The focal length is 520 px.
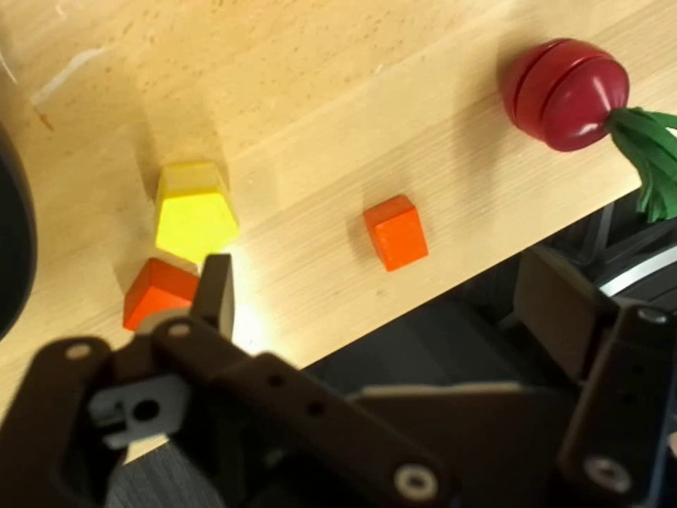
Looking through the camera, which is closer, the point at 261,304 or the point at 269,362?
the point at 269,362

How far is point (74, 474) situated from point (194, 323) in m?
0.037

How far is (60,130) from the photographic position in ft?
0.829

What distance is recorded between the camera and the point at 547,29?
29.5 centimetres

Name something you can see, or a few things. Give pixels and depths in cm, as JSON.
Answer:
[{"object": "orange block", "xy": [396, 233], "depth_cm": 31.4}, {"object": "beetroot", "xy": [566, 96], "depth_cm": 26.2}, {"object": "red block", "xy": [159, 292], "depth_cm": 28.3}, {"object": "yellow hexagonal block", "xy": [194, 215], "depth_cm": 25.4}]

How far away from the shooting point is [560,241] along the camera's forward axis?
4.625 ft

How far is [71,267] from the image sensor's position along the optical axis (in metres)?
0.290

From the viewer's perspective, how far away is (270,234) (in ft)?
1.027

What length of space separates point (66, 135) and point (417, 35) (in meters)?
0.188

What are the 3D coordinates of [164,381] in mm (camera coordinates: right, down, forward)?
(-34, 25, 99)

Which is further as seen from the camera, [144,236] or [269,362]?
[144,236]

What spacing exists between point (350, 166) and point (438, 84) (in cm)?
6.6

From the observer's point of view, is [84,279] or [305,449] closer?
[305,449]

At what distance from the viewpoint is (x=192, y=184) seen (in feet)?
0.842

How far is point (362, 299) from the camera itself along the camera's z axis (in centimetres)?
35.8

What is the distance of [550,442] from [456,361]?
106.8cm

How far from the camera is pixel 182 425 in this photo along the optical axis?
0.106 metres

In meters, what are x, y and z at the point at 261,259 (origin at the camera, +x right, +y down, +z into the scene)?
(-0.048, 0.004, 0.320)
